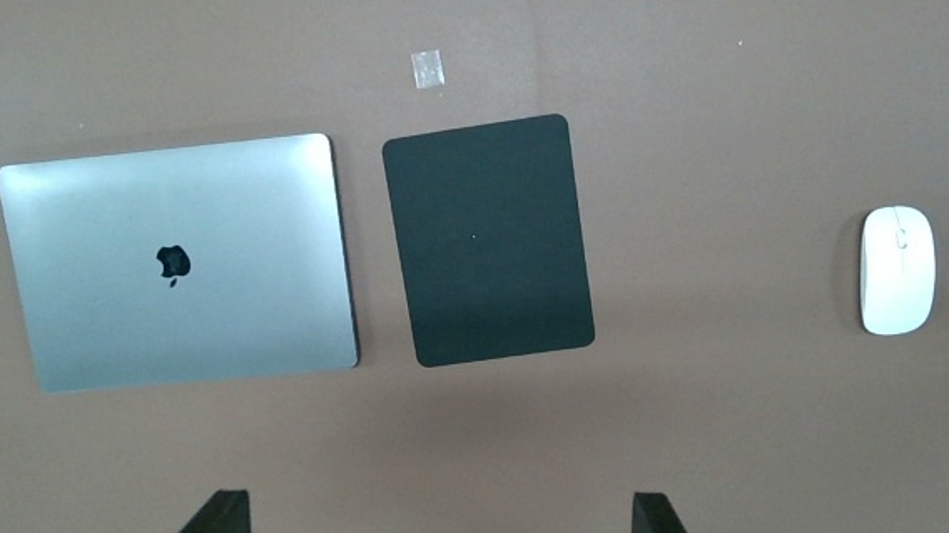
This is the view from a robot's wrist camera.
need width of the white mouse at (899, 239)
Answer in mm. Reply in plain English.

The width of the white mouse at (899, 239) is 62 mm.

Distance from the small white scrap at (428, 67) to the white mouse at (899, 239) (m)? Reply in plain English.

The small white scrap at (428, 67) lies at a distance from the white mouse at (899, 239) of about 0.429 m.

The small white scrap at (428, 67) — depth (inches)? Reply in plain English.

The small white scrap at (428, 67) appears at a camera distance of 22.0 in.

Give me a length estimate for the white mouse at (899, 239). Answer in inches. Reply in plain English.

In the real world, the longest dimension of the white mouse at (899, 239) is about 4.4 in.

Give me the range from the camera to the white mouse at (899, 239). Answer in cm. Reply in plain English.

The white mouse at (899, 239) has a depth from the camera of 54.8 cm.

